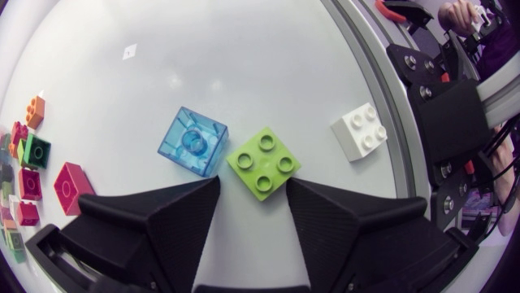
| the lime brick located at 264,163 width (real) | 30 millimeters |
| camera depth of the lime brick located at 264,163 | 101 millimeters |
